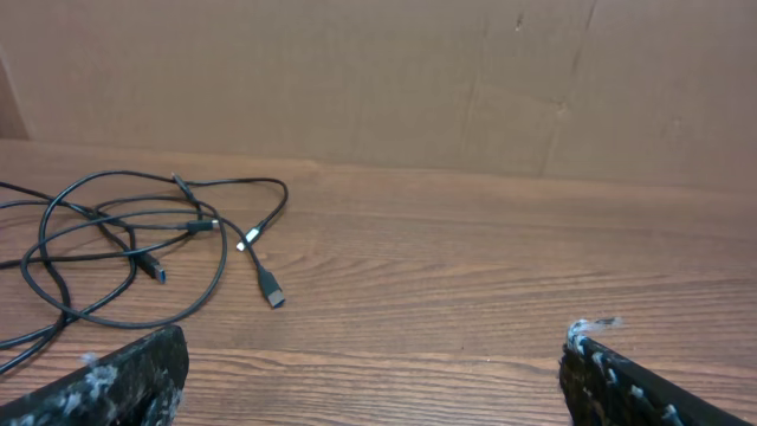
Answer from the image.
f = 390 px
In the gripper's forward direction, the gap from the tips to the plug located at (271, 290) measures 20.4cm.
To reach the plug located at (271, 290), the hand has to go left.
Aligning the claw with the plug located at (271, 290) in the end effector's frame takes 9.5cm left and 13.8cm down.
